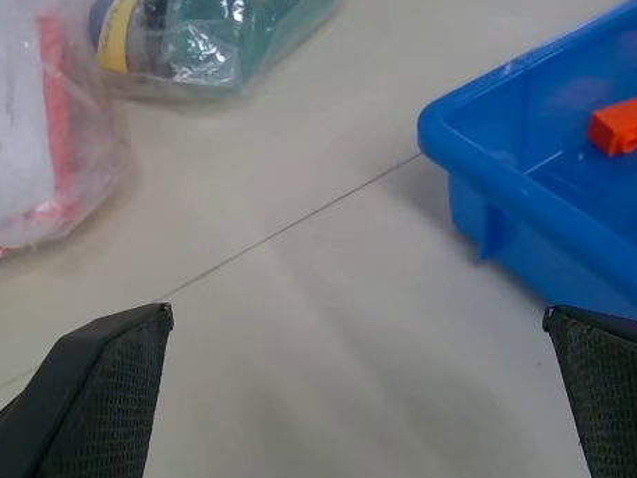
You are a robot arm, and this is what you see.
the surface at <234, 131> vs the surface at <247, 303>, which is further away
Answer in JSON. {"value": "surface at <234, 131>"}
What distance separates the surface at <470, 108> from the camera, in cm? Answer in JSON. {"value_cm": 21.4}
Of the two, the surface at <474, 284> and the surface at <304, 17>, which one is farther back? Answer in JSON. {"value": "surface at <304, 17>"}
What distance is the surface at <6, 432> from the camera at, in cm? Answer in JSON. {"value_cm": 5.8}
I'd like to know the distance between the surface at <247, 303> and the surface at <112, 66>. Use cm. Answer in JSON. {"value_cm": 19.7}
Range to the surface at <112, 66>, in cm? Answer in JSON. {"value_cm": 34.0}
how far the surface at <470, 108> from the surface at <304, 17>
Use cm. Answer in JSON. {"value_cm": 18.3}
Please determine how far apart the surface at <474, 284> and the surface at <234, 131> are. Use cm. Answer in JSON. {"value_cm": 16.9}
